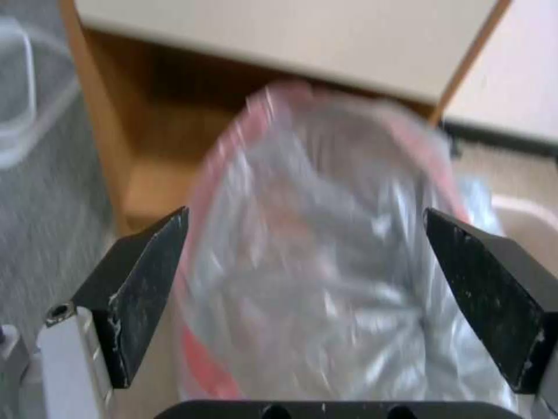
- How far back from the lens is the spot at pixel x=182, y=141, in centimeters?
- 49.0 cm.
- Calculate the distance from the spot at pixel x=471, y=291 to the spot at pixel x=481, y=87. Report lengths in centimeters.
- 82.9 cm.
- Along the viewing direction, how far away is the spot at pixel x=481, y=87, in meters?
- 0.736 m.
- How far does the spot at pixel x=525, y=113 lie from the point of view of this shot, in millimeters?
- 801 mm.
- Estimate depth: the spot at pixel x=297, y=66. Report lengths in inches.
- 11.2 in.
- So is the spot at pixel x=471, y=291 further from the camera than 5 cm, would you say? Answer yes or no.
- Yes.
